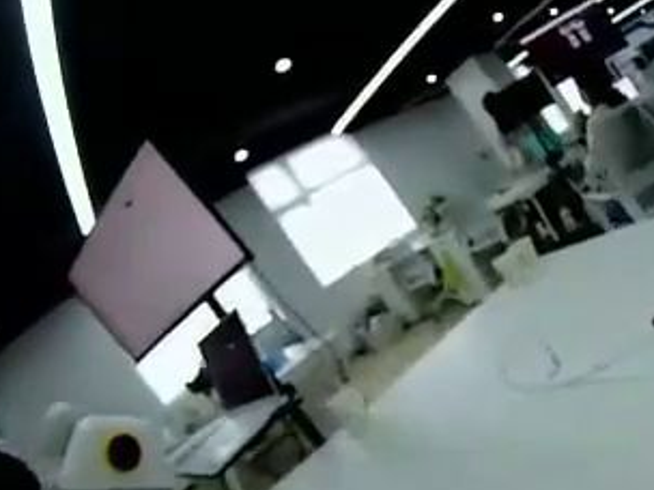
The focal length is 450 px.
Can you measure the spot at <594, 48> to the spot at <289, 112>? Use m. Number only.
3.31
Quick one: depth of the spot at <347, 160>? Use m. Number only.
5.91
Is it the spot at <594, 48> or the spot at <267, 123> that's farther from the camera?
spot at <267, 123>
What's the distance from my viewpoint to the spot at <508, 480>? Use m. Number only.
0.42
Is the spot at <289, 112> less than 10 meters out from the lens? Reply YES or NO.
YES.
